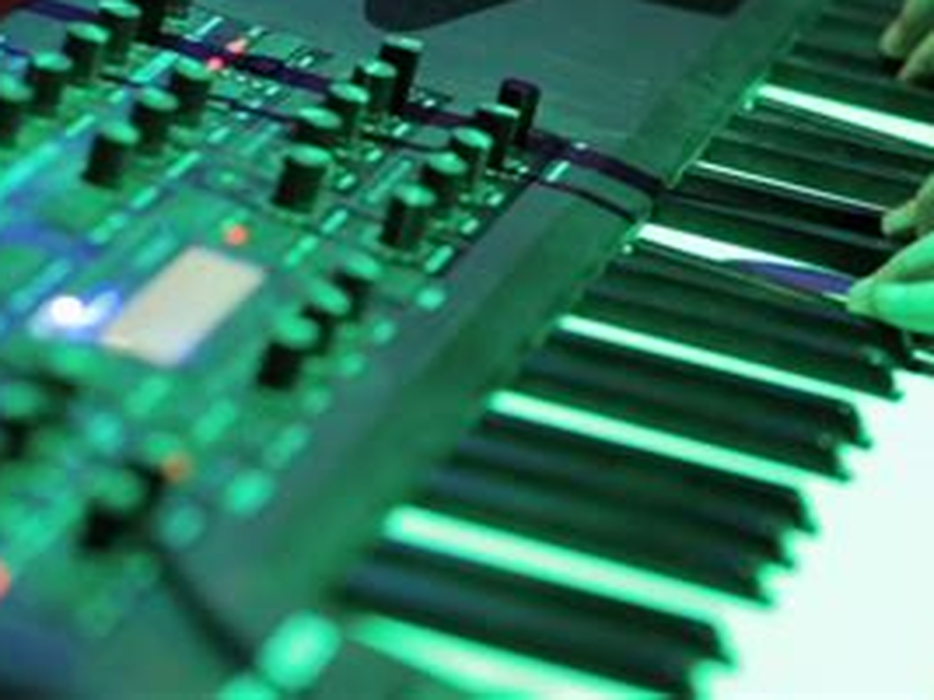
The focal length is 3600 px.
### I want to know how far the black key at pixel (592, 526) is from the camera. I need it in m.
0.845

